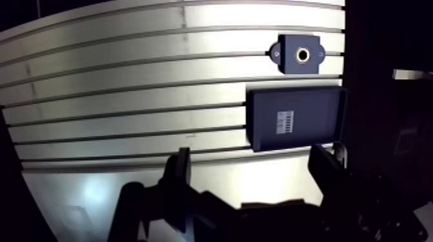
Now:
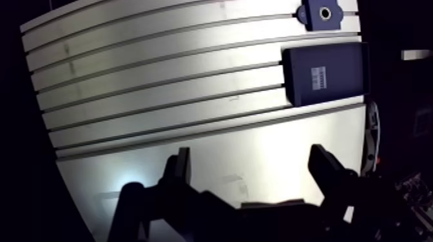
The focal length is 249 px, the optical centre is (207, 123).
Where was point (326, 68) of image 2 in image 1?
[294, 112]
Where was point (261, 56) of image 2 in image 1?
[223, 95]
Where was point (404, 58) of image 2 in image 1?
[396, 77]
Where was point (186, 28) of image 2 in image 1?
[146, 61]
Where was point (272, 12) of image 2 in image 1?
[243, 49]
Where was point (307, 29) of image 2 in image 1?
[280, 70]
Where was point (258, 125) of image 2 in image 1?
[214, 162]
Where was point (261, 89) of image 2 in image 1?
[221, 129]
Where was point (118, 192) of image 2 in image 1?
[79, 206]
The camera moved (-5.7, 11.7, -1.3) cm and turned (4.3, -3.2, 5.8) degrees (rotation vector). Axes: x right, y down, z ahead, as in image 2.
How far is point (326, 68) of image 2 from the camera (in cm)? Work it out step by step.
Match in image 1: (294, 112)
Lens distortion: too large to triangulate
Depth by eye ≈ 50.1 cm
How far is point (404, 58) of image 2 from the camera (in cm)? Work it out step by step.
Match in image 1: (396, 77)
Lens distortion: too large to triangulate
Depth by eye ≈ 141.5 cm
